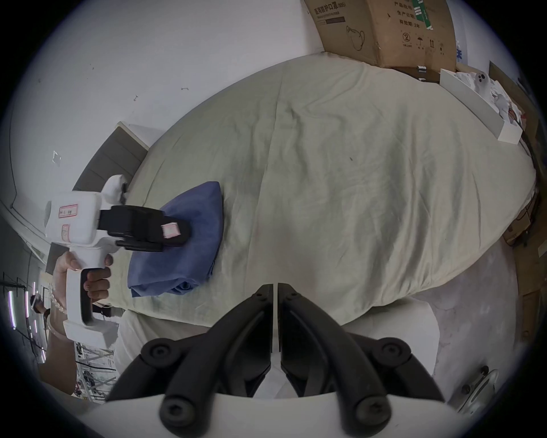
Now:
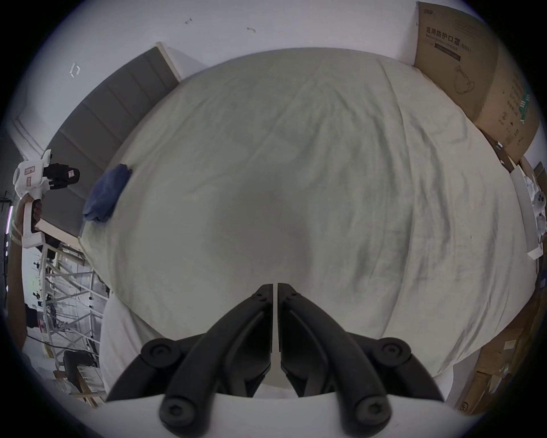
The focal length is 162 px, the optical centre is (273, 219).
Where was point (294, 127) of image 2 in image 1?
[203, 162]
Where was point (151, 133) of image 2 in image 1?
[135, 197]
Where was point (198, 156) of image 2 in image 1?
[161, 202]
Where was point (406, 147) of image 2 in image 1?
[272, 132]
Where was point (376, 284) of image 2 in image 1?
[240, 230]
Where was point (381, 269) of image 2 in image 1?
[242, 220]
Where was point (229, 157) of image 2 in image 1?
[174, 196]
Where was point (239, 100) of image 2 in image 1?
[179, 156]
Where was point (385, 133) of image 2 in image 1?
[257, 133]
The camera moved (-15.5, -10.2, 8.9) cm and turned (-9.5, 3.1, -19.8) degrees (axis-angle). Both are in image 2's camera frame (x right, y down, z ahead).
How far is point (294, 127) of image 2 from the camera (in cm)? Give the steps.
Match in image 1: (203, 162)
Lens distortion: too large to triangulate
Depth by eye ≈ 23.0 cm
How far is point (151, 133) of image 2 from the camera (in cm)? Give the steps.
Match in image 1: (135, 197)
Lens distortion: too large to triangulate
Depth by eye ≈ 38.4 cm
